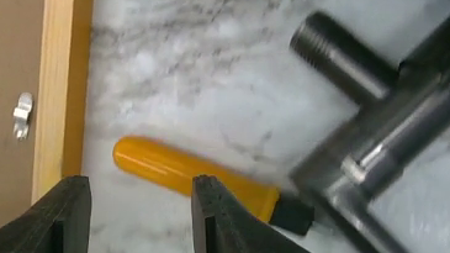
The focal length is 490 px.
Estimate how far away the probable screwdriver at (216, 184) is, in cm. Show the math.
Real size ≈ 9.0 cm
Edge pixels: (114, 146), (311, 221)
Size in pixels = sqrt((311 - 114)^2 + (221 - 146)^2) = 211 px
Distance = focal length * real size / size in pixels = 490 * 9.0 / 211 = 20.9 cm
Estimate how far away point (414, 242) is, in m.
0.191
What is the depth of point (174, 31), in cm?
21.6
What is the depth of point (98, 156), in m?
0.232
